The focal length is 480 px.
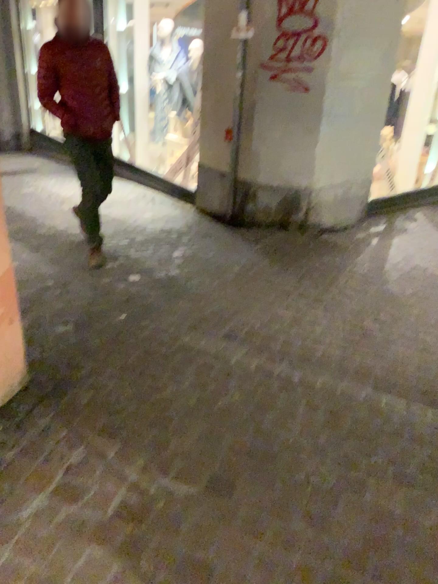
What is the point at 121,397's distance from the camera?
81.3 inches

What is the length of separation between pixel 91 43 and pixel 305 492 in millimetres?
3207

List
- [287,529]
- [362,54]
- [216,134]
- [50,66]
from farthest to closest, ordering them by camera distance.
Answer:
[216,134] → [362,54] → [50,66] → [287,529]

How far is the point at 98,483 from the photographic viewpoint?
161 centimetres

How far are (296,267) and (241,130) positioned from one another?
63.9 inches

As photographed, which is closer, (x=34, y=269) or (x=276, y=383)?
(x=276, y=383)

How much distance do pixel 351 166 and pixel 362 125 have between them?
1.29 ft

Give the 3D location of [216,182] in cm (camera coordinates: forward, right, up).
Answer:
(495, -1, 107)

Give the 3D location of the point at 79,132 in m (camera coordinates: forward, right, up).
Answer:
(3.46, -1.00, 1.11)

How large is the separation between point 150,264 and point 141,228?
40.9 inches

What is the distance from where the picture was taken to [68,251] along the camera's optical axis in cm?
387

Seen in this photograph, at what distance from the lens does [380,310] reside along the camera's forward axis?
317 centimetres

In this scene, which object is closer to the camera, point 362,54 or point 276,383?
point 276,383

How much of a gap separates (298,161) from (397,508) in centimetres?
336

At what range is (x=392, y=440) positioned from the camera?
6.44 feet

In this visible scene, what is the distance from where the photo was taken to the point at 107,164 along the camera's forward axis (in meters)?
3.73

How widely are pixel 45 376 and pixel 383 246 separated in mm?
3345

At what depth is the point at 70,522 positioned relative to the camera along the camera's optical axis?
1.46 metres

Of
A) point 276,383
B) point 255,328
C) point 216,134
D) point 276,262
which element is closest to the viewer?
point 276,383

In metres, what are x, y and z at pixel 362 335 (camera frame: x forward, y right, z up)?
(2.81, 0.85, -0.29)

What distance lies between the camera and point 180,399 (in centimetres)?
208

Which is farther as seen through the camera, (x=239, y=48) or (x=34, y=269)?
(x=239, y=48)

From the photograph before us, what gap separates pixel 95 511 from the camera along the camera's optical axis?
4.94ft
